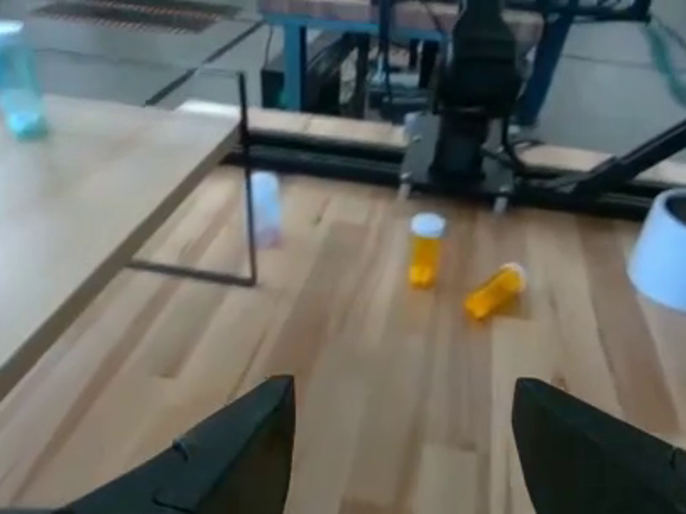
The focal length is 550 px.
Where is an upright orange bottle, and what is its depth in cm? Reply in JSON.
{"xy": [424, 251], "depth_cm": 47.4}
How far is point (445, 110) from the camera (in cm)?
58.5
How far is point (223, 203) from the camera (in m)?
0.592
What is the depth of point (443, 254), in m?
0.541
